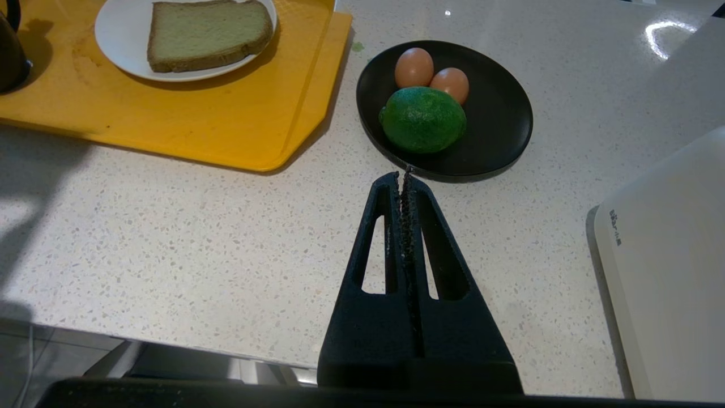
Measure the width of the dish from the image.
Roughly 20.0 centimetres.

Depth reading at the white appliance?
Roughly 26.9 centimetres.

